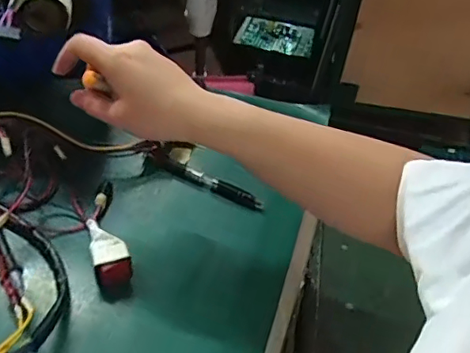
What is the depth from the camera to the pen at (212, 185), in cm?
56.9
